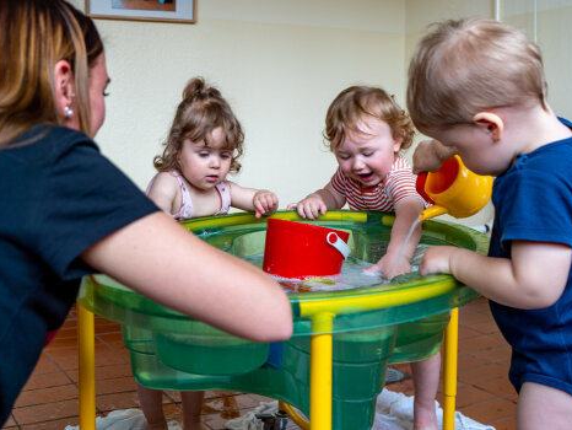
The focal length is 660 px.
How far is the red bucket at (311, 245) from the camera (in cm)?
124.9
